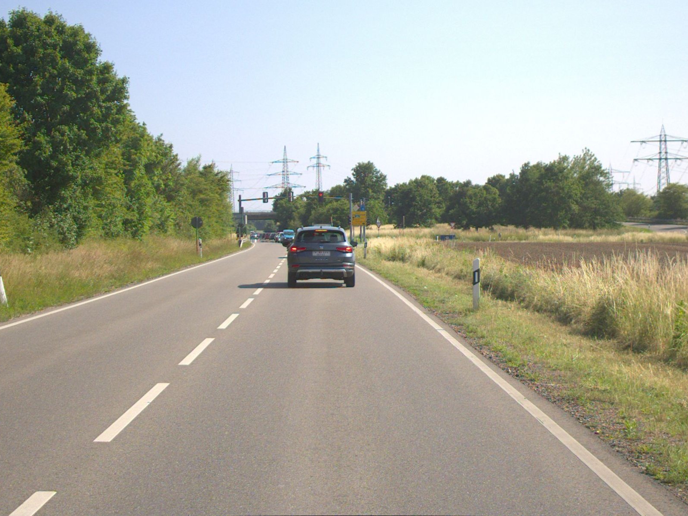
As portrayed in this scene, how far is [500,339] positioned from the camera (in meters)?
19.6

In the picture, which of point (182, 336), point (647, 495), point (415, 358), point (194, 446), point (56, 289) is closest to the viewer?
point (647, 495)

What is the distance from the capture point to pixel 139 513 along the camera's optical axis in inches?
310

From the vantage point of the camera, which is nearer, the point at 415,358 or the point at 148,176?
the point at 415,358

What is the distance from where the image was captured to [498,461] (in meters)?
9.67

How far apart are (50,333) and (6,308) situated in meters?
5.82

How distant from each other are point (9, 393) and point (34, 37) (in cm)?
4085

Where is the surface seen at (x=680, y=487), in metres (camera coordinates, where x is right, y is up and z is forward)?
(2.01, -1.36, 8.80)

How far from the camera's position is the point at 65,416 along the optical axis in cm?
1181

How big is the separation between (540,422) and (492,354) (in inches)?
247

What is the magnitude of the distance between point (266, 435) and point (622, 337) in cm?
1188

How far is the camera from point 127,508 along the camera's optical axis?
26.3ft

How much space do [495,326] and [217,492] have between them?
15.2 metres

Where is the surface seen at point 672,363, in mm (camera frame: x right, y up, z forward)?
(4071, -1298, 18263)

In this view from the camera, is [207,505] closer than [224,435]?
Yes

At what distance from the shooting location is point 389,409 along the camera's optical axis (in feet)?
40.5

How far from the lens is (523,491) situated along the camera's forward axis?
8.66m

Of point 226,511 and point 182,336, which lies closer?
point 226,511

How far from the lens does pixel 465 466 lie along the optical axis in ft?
31.2

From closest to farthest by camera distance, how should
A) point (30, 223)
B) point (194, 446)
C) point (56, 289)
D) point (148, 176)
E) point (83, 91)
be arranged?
point (194, 446)
point (56, 289)
point (30, 223)
point (83, 91)
point (148, 176)

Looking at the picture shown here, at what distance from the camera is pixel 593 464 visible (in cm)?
965

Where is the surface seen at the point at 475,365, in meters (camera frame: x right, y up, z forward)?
(1.47, -1.19, 16.46)

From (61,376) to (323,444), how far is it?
516cm
